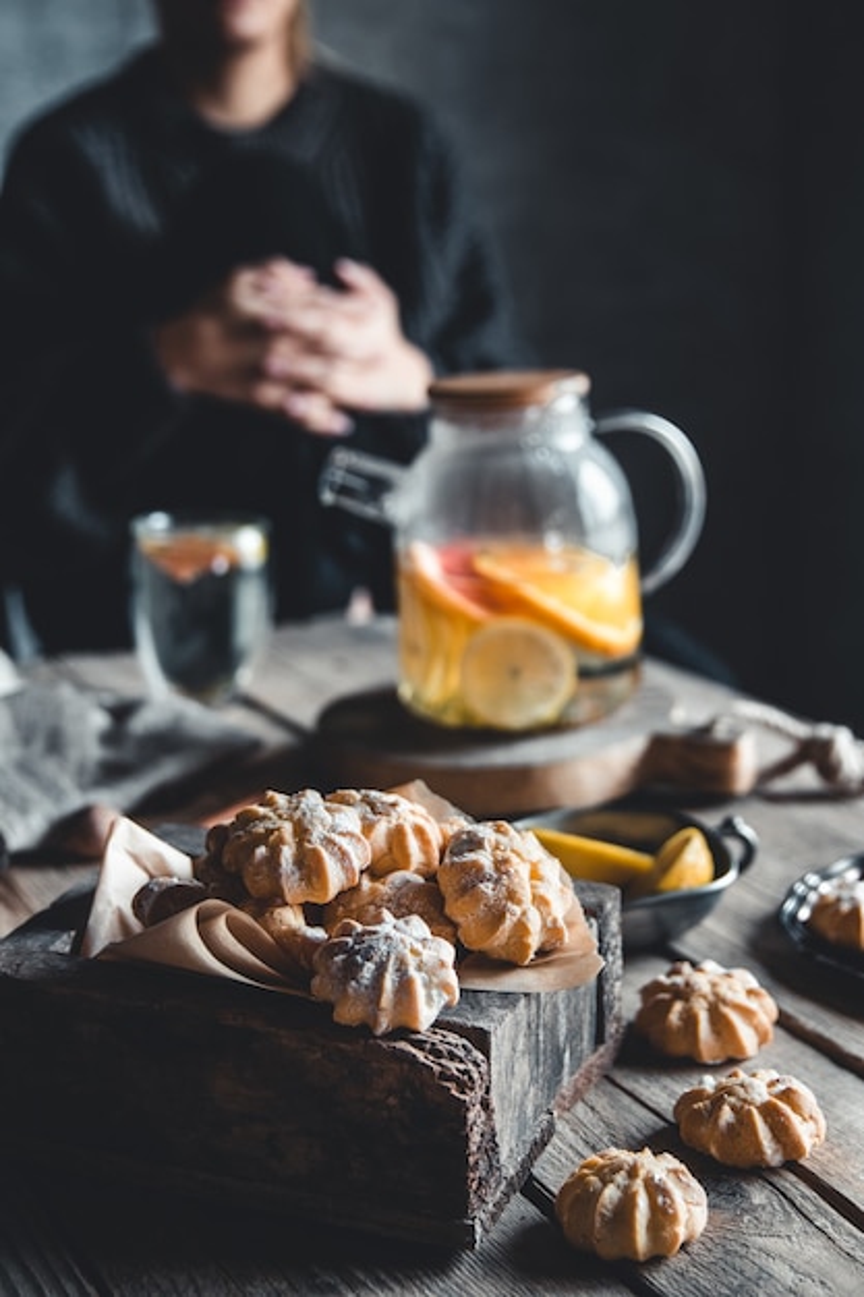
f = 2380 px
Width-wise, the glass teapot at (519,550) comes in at 8in.
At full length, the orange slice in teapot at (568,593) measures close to 4in.
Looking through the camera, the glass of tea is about 53in away.
